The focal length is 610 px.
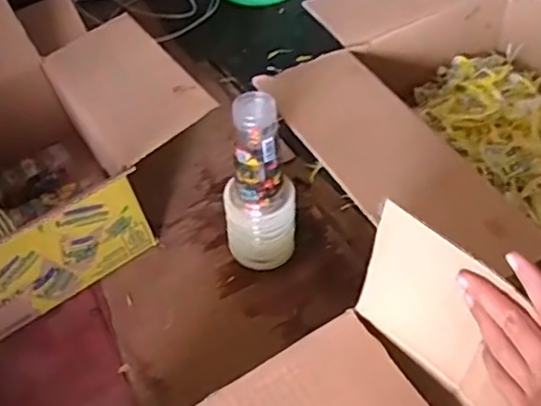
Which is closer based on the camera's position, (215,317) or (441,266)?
(441,266)

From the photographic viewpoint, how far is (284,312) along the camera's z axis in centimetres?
64.8

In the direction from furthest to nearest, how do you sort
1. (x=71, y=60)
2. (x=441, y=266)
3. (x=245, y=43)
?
(x=245, y=43)
(x=71, y=60)
(x=441, y=266)

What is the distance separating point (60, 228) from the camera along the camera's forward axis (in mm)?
629

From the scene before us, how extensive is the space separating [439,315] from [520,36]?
0.487 m

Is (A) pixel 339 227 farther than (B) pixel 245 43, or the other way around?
(B) pixel 245 43

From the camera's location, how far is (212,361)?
62.1 cm

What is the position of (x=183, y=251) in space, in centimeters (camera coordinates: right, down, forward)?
(-10.0, 5.6, 70.9)

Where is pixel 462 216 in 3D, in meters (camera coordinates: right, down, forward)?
(0.164, 0.012, 0.523)

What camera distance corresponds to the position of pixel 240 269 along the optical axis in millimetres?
688

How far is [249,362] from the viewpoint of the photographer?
2.041ft

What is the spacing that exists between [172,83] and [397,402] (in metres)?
0.415

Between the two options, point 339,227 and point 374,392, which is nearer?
point 374,392

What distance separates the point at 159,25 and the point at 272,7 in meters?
0.190

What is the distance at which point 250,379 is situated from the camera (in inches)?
18.55

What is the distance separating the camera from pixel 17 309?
65.2cm

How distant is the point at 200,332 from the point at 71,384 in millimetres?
140

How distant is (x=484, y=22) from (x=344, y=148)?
14.30 inches

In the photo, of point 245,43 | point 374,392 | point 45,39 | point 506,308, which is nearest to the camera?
point 506,308

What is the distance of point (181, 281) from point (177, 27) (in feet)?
1.654

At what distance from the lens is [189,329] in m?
0.646

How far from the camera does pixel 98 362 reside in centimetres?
64.0

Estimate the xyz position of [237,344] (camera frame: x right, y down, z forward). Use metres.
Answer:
(-0.034, 0.145, 0.632)
